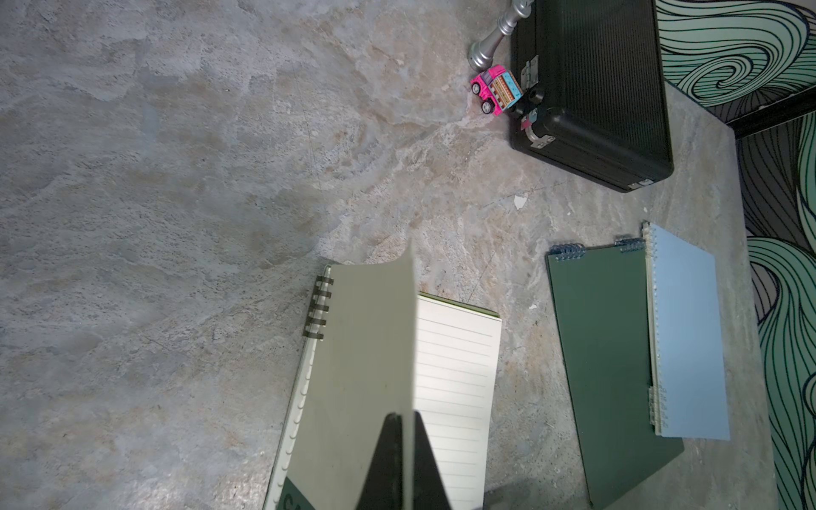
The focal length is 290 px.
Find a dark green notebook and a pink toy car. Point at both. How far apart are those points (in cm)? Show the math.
Dark green notebook: pixel (596, 279), depth: about 35.7 cm
Pink toy car: pixel (494, 86), depth: about 30.2 cm
Gap in the image plane: about 24.3 cm
Depth gap = 35.7 - 30.2 = 5.5 cm
Total distance = sqrt(gap in the image plane^2 + depth gap^2) = sqrt(24.3^2 + 5.5^2) = 24.9 cm
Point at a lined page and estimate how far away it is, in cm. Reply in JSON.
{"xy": [457, 333], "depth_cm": 27.3}
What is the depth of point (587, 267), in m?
0.354
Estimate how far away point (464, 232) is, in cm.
29.4
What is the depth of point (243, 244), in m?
0.215
